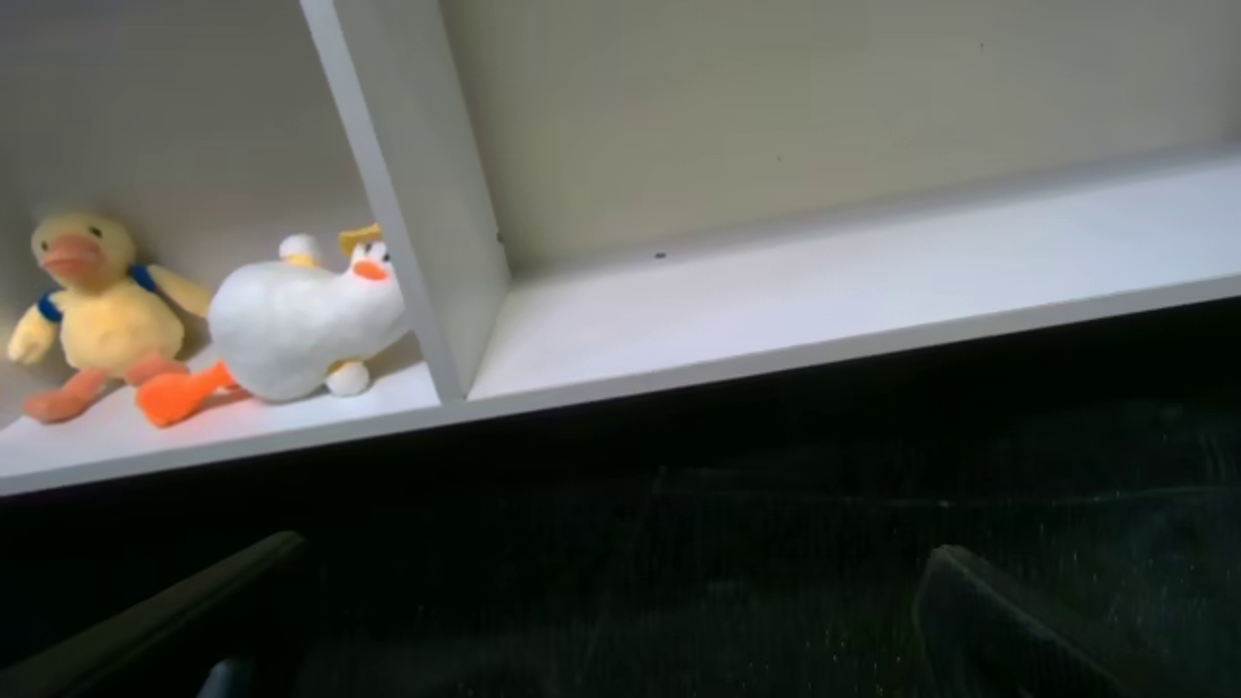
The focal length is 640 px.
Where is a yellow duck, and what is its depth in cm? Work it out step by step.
Location: (123, 332)
Opposite edges: (91, 403), (129, 232)
Size in pixels = √((129 − 91)² + (403 − 232)²) = 175 px
Actual size ≈ 11.4 cm
Depth = focal length × actual size ÷ size in pixels = 640 × 11.4 ÷ 175 = 41.7 cm
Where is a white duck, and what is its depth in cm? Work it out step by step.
Location: (303, 320)
Opposite edges: (255, 263), (278, 399)
Size in pixels = √((278 − 255)² + (399 − 263)²) = 138 px
Actual size ≈ 7.3 cm
Depth = focal length × actual size ÷ size in pixels = 640 × 7.3 ÷ 138 = 33.9 cm
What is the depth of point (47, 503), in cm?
49.1
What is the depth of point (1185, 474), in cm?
29.7
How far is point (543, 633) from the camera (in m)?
0.29
